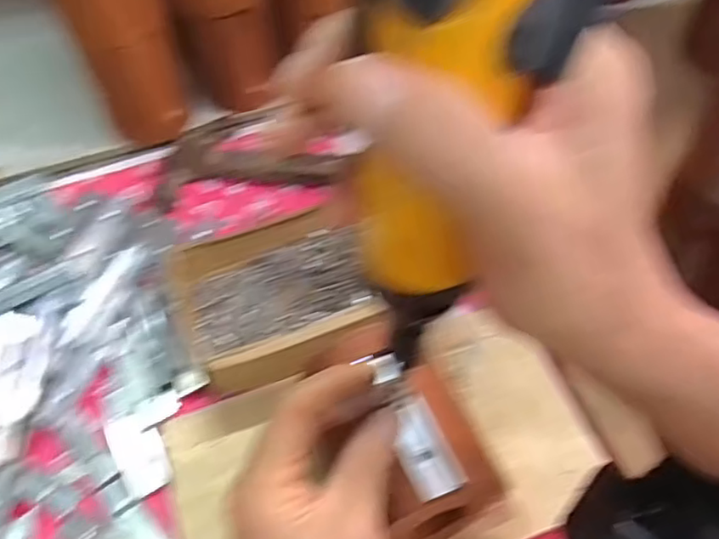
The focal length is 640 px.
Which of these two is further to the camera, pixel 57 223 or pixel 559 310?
pixel 57 223

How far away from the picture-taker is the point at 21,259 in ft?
1.610

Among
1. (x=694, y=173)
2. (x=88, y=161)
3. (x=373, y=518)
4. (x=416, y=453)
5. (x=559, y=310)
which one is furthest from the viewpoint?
(x=88, y=161)

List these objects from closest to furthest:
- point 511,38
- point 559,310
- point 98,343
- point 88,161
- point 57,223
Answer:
point 511,38, point 559,310, point 98,343, point 57,223, point 88,161

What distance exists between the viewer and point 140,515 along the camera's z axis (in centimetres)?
37.1

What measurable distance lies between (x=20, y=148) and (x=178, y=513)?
0.474 metres

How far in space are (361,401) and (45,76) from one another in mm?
619

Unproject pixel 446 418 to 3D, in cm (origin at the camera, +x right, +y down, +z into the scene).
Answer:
(4.6, 7.8, 33.5)

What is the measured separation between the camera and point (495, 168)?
146 millimetres

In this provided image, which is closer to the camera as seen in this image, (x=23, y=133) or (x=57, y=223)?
(x=57, y=223)

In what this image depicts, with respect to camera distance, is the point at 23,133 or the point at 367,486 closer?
the point at 367,486

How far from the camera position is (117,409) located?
41.5cm

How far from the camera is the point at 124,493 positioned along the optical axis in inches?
14.96

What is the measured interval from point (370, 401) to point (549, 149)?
0.522 feet

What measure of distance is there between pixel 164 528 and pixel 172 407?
0.076 meters

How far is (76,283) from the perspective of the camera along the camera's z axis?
455mm

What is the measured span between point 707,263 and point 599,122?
0.277 metres

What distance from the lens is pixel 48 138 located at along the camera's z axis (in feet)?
2.262

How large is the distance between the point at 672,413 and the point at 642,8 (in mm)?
531

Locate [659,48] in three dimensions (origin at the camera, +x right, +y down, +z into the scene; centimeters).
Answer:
(28.6, -21.2, 60.9)

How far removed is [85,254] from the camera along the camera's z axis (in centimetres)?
47.8

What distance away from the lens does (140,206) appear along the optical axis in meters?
0.524

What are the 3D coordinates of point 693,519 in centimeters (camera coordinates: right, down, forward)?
(10.8, 8.1, 20.6)
